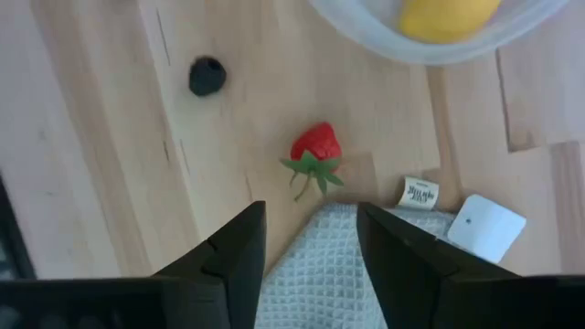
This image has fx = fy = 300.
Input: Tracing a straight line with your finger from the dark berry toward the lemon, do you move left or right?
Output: right
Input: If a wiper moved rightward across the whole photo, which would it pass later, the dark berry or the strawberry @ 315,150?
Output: the strawberry
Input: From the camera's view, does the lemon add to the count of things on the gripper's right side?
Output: yes
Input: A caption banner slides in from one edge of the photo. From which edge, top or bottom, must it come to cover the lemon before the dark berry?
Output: top
